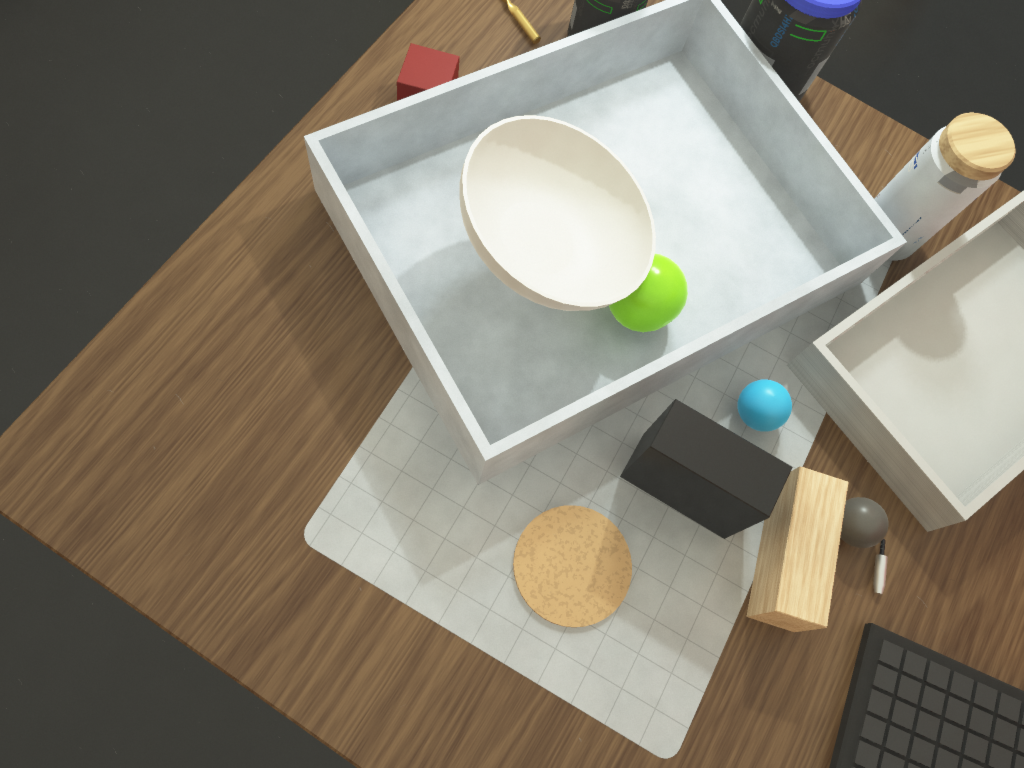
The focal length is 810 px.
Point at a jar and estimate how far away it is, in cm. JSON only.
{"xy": [945, 177], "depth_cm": 64.0}
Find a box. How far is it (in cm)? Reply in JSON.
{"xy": [706, 471], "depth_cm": 56.7}
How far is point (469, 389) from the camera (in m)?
0.662
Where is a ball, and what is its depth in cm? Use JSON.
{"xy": [863, 523], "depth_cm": 62.3}
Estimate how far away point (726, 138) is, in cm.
77.8
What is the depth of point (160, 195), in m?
1.548
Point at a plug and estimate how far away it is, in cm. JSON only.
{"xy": [880, 570], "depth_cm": 64.2}
